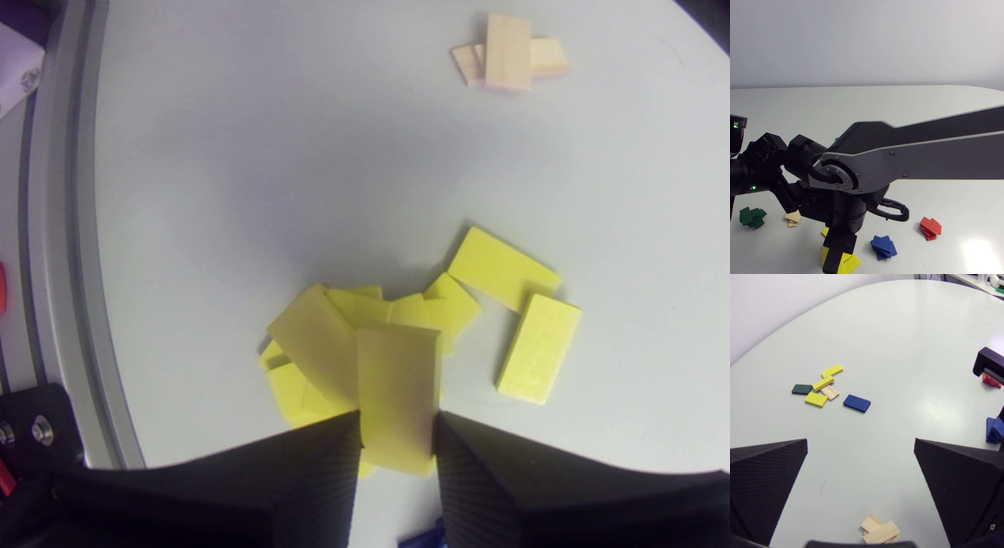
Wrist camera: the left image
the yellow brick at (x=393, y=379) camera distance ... 12.3 cm
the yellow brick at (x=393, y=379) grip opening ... 2.4 cm
